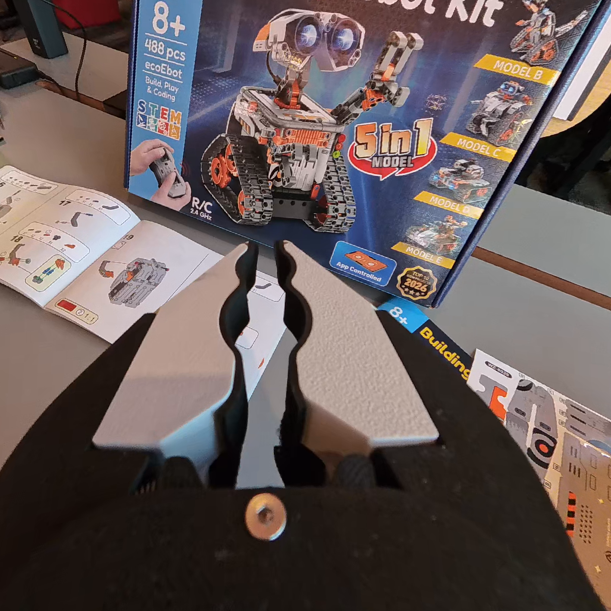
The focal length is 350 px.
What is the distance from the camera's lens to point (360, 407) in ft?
0.242

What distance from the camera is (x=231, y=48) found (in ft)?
0.814

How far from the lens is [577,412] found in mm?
303

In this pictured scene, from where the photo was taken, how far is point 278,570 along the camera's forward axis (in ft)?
0.159

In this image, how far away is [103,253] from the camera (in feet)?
1.007

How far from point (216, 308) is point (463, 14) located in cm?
24.9

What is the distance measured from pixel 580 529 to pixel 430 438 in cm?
26.4

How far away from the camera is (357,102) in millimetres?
246

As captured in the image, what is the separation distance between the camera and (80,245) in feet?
0.958

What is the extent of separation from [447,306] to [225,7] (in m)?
0.313

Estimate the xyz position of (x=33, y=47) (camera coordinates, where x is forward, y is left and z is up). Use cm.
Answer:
(49.8, 45.5, 43.1)

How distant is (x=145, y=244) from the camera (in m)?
0.314

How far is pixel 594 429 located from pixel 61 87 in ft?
2.411

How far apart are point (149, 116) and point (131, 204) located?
10.1cm

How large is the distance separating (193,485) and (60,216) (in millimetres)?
344

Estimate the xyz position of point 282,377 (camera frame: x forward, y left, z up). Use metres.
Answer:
(0.276, 0.020, -0.054)

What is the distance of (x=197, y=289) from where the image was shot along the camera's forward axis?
3.99 inches

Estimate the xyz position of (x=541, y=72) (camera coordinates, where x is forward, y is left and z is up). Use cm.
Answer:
(21.9, -14.4, 14.6)
